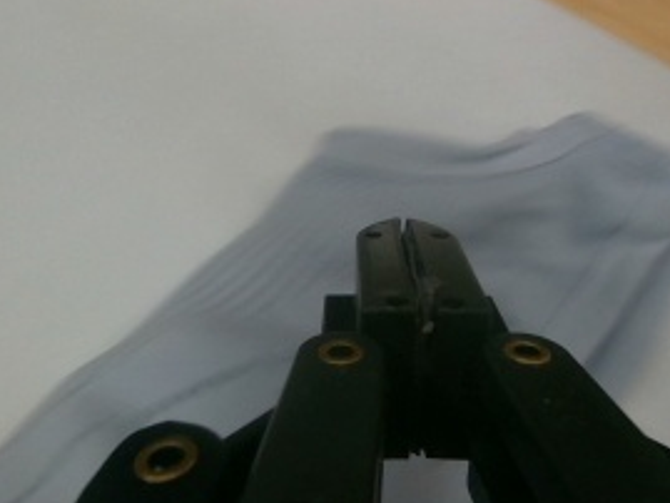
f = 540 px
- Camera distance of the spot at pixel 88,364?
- About 17.7 cm.
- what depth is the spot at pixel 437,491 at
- About 14.7 cm.
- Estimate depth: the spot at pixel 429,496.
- About 14.6 cm.
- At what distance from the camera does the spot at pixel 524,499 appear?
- About 6.0 cm.
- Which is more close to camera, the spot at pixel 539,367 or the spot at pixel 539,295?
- The spot at pixel 539,367.
